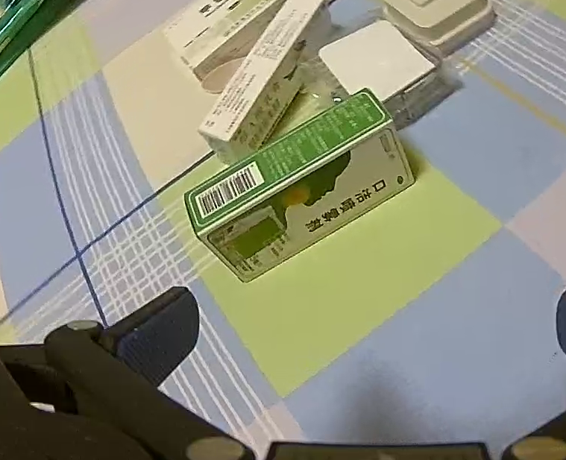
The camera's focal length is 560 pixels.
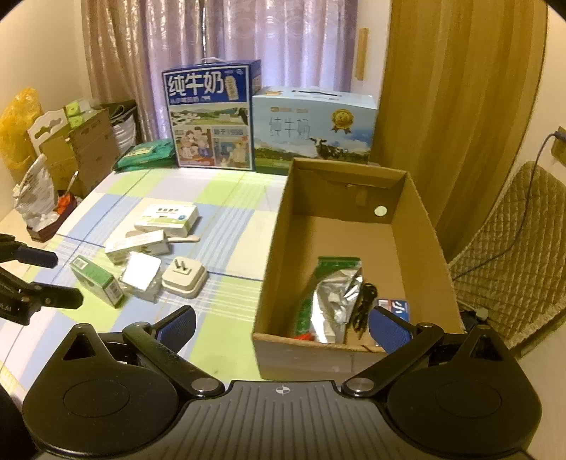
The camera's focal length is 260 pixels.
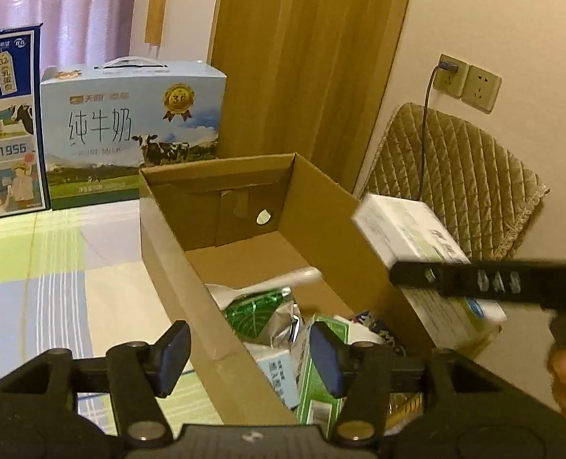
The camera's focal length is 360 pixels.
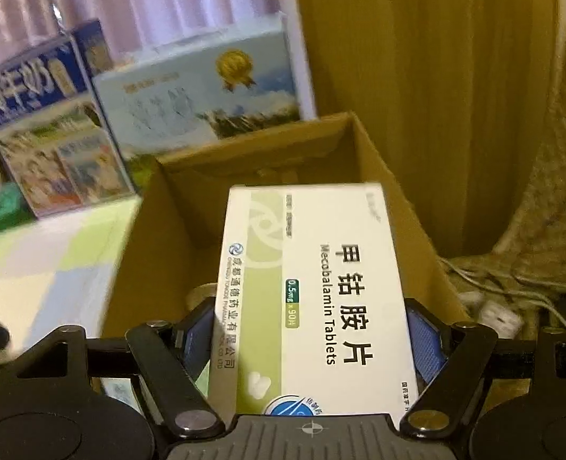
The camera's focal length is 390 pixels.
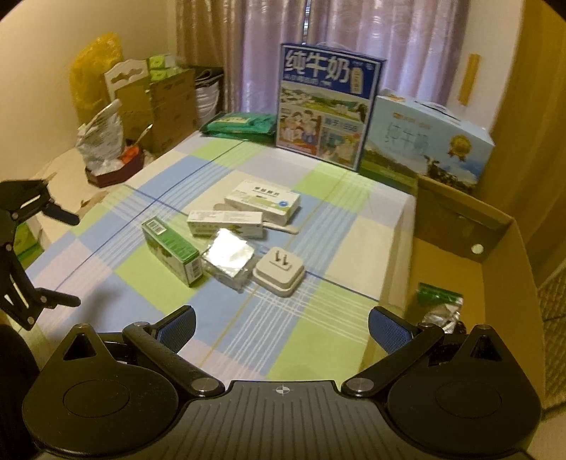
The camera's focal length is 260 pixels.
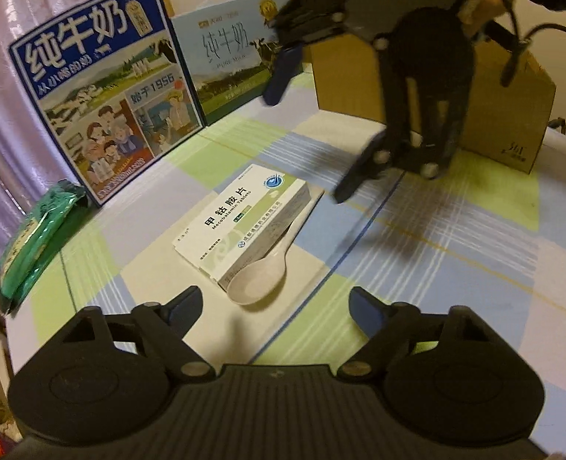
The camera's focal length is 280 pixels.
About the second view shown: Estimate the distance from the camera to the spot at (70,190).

993 mm.

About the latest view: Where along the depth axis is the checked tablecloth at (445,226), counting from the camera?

228 mm.

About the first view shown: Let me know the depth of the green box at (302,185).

279 mm.

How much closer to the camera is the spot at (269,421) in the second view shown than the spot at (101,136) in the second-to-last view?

893 mm.

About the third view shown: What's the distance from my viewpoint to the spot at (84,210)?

482 mm.

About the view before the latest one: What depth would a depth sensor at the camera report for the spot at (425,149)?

474 mm.

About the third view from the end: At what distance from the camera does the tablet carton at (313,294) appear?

130 mm.

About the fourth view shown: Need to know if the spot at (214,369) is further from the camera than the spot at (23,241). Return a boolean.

False

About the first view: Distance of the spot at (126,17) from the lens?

501 mm.

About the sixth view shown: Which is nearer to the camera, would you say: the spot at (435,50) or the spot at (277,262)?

The spot at (435,50).

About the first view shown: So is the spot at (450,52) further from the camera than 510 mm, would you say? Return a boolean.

False

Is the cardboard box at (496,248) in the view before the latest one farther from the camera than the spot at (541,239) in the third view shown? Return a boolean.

False

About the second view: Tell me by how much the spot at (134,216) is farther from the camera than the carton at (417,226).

165 mm.

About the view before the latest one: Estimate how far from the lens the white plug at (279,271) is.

372 mm.

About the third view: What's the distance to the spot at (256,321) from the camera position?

346 mm.

